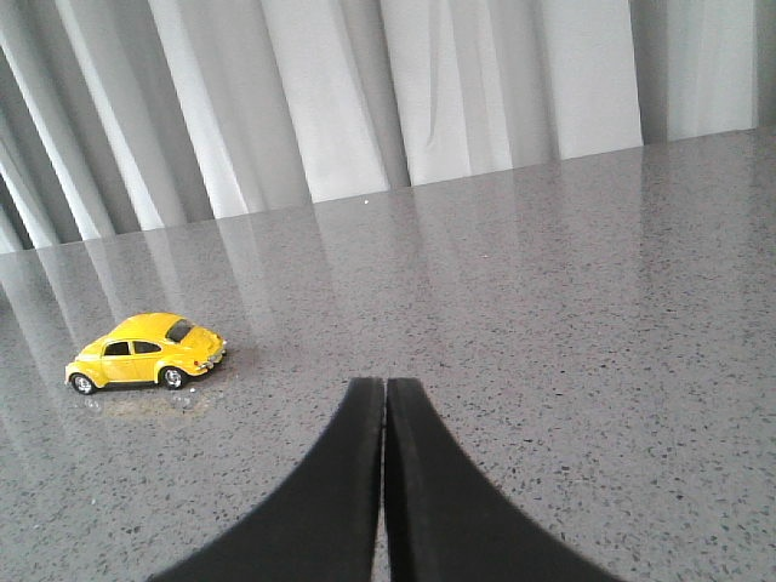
the yellow beetle grasp width: 4.6 centimeters
object length the yellow beetle: 9.8 centimeters
the yellow beetle camera distance: 38.6 centimeters
